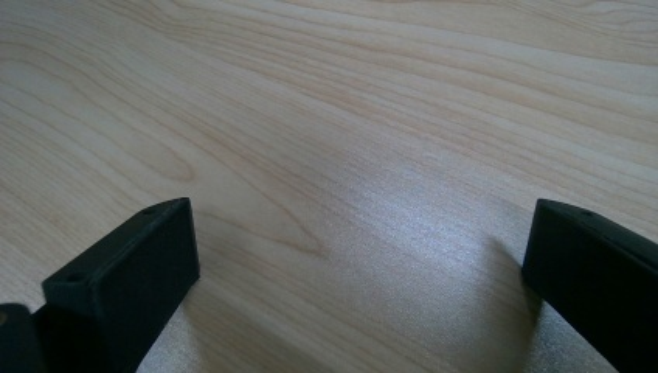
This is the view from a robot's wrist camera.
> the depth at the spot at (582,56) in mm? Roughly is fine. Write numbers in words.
One hundred thirty-three millimetres.
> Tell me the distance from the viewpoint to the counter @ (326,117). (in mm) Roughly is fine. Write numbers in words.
One hundred nineteen millimetres.
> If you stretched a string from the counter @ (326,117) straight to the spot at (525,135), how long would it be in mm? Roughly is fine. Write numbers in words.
Sixty-nine millimetres.
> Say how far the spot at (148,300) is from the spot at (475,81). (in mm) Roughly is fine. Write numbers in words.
One hundred twenty-five millimetres.
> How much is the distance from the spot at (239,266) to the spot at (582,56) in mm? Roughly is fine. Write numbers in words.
One hundred fifty-one millimetres.
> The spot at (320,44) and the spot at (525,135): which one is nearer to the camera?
The spot at (525,135).
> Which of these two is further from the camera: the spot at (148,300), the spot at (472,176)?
The spot at (472,176).
